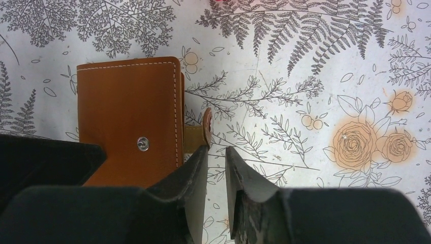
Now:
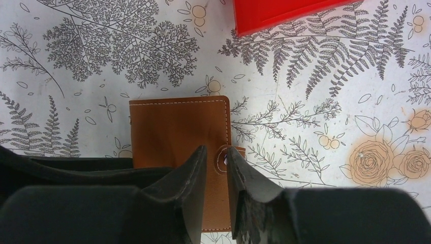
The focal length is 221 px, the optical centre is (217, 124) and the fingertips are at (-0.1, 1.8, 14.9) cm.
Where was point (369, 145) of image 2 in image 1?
[352, 126]
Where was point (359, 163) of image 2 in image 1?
[343, 145]
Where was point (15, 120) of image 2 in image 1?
out of view
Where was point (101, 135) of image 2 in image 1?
[62, 109]
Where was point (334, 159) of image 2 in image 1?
[318, 140]
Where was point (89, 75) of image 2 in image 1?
[51, 40]
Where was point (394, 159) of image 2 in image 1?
[377, 141]
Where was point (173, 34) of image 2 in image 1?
[147, 1]
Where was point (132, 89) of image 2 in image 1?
[100, 58]
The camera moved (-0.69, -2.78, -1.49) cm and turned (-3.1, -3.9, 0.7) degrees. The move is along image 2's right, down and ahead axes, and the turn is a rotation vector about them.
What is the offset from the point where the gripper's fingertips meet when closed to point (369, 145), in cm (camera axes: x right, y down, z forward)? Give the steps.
Match in image 1: (352, 126)
Lens distortion: small
Corrected for the turn = (352, 126) rotated by (3.1, 3.9, -0.7) degrees = (374, 112)
Parallax in y = 112 - 145 = -33 px
Pixels from centre = 112 - 124 = -12 px
Depth = (focal length * move down - pixels from centre * move ahead) / parallax = (221 * (-2.78) - (-12) * (-1.49)) / (-33) = (-614.38 - 17.88) / (-33) = -632.26 / (-33) = 19.2 cm
Right of the camera ≈ 13.4 cm
Down from the camera ≈ 1.8 cm
Offset = (right, down, depth) - fingertips = (13.4, 1.8, 19.2) - (-0.1, 1.8, 14.9) = (13.5, 0.0, 4.3) cm
Between the fingers? no
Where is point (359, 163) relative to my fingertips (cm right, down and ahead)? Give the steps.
Match in image 1: (343, 145)
Lens distortion: small
Corrected for the turn = (343, 145) rotated by (3.1, 3.9, -0.7) degrees = (363, 132)
Parallax in y = 132 - 163 = -31 px
Pixels from centre = 132 - 124 = 8 px
Depth = (focal length * move down - pixels from centre * move ahead) / parallax = (221 * (-2.78) - 8 * (-1.49)) / (-31) = (-614.38 - (-11.92)) / (-31) = -602.46 / (-31) = 19.4 cm
Right of the camera ≈ 12.6 cm
Down from the camera ≈ 3.5 cm
Offset = (right, down, depth) - fingertips = (12.6, 3.5, 19.4) - (-0.1, 1.8, 14.9) = (12.7, 1.7, 4.5) cm
Between the fingers? no
